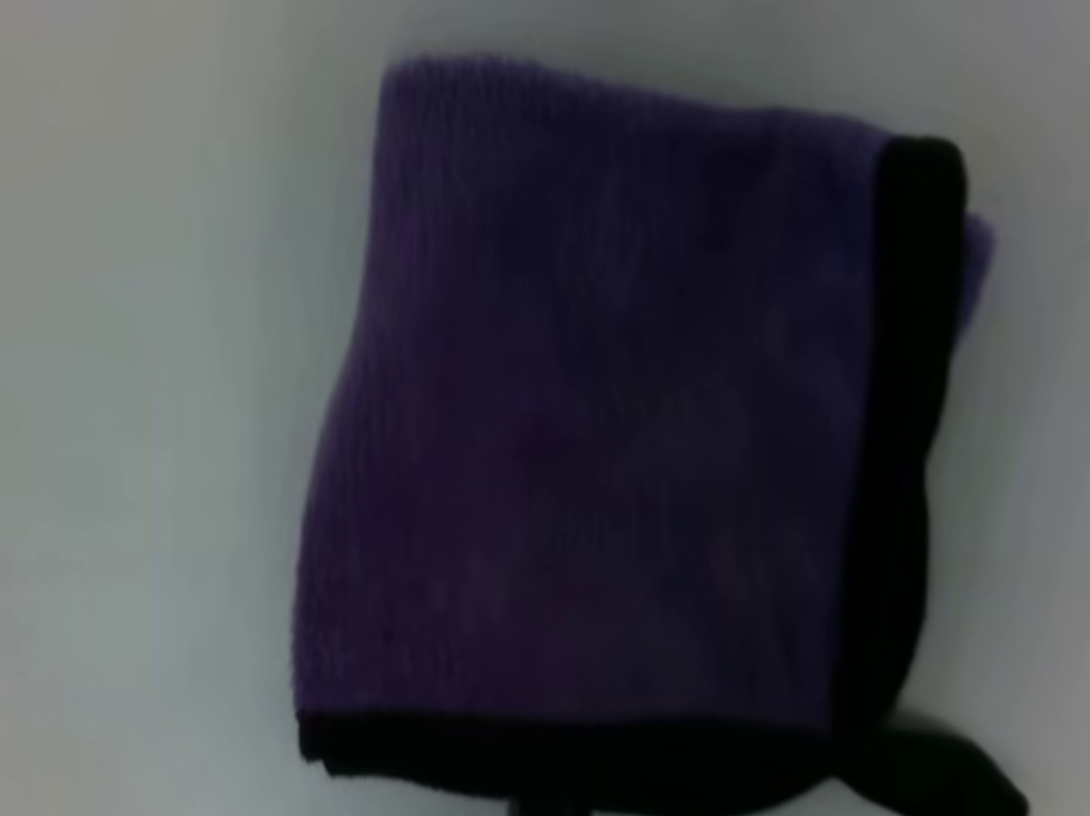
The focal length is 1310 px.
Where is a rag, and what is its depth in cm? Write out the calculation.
Position in the image: (606, 410)
Edge pixels: (645, 812), (737, 109)
Size in the image = √((737 - 645)² + (812 - 109)²) = 709 px
Physical size ≈ 12.4 cm
Distance = focal length × physical size / size in the image = 1310 × 12.4 / 709 = 22.9 cm
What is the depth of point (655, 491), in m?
0.227
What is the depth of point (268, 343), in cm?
22.9
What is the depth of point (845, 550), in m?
0.232
